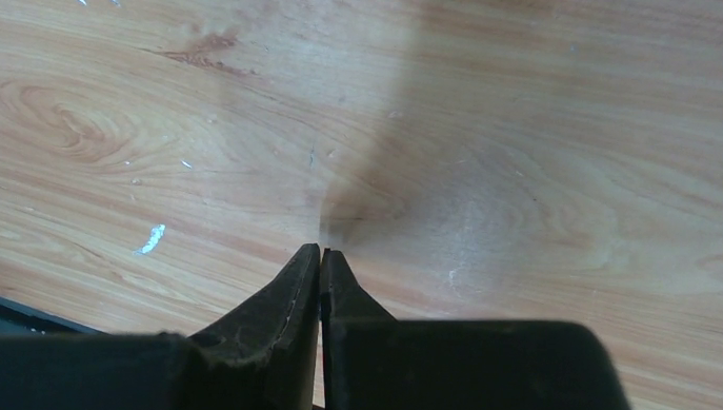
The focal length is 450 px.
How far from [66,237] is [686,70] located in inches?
9.11

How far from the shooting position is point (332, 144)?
12.6cm

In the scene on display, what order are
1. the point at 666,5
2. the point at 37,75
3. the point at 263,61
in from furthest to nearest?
the point at 37,75, the point at 263,61, the point at 666,5

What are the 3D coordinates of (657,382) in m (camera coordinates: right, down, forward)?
(0.102, 0.061, 0.161)

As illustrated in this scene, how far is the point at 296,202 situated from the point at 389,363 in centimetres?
11.6

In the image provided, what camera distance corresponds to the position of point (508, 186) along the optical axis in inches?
4.74

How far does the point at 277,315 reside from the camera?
3.38 inches

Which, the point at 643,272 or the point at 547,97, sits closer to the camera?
the point at 547,97

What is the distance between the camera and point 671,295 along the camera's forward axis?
13.2cm

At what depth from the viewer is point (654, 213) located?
0.115 m

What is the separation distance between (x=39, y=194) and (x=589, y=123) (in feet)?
0.665

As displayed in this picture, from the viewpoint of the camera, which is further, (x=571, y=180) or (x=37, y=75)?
(x=37, y=75)

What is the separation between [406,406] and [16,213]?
0.233 meters

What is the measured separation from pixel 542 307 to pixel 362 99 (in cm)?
9.1

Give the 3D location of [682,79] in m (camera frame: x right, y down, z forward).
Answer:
(0.064, -0.025, 0.092)

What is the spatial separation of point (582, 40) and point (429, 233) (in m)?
0.067

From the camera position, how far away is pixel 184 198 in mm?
159

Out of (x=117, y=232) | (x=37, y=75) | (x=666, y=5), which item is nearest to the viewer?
(x=666, y=5)

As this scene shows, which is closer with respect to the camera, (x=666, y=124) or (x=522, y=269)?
(x=666, y=124)

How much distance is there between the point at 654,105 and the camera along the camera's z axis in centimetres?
9.7

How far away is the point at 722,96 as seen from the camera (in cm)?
9.3

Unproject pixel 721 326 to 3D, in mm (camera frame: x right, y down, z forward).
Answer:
(104, 35, 136)

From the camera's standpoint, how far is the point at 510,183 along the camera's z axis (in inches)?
4.71
